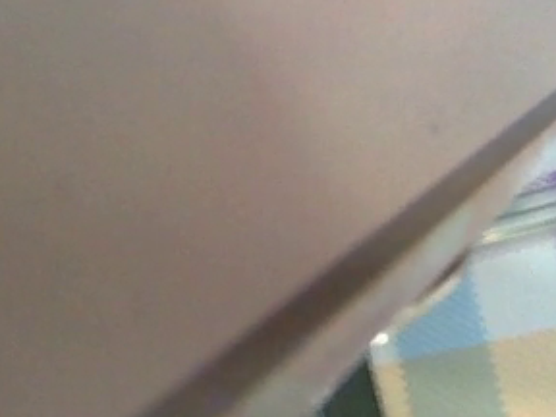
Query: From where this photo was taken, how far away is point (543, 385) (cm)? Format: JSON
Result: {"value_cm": 73.1}
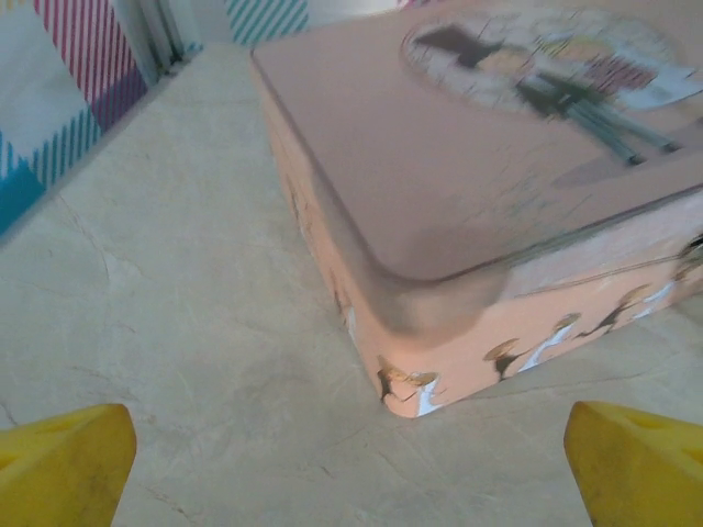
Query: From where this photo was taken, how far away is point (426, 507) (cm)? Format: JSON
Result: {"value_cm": 15.3}
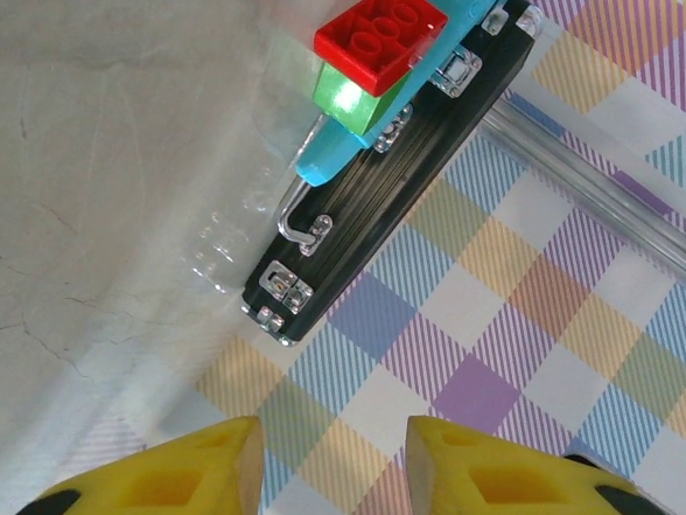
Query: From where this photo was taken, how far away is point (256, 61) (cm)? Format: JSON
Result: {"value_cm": 15.8}
